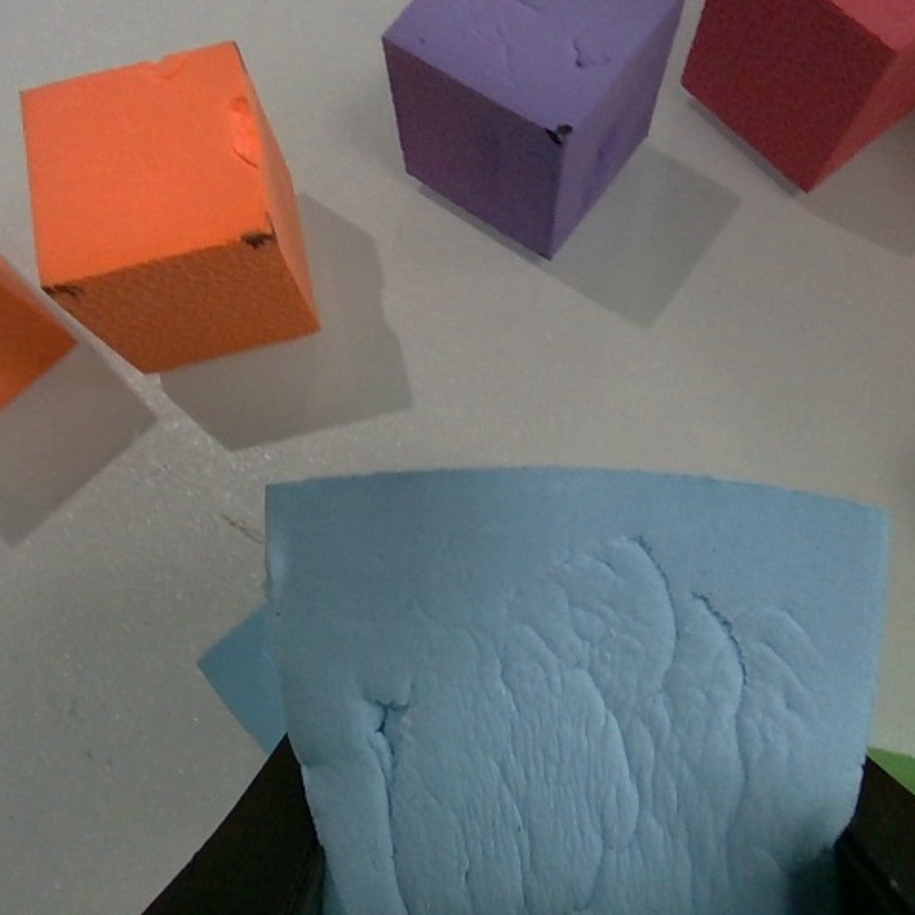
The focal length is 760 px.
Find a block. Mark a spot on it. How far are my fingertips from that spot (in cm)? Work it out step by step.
Where the fingertips would meet: at (512, 628), depth ≈ 10.2 cm
Block: at (164, 208), depth ≈ 18.5 cm
Ahead = object depth - fingertip depth = 18.5 - 10.2 = 8.3 cm
Right of the fingertips ≈ -7.8 cm
Down from the fingertips ≈ -8.5 cm
Distance = √(ahead² + right² + down²) = √(8.3² + (-7.8)² + (-8.5)²) = 14.2 cm
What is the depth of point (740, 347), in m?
0.236
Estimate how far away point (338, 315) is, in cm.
24.5
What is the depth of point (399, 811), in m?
0.066
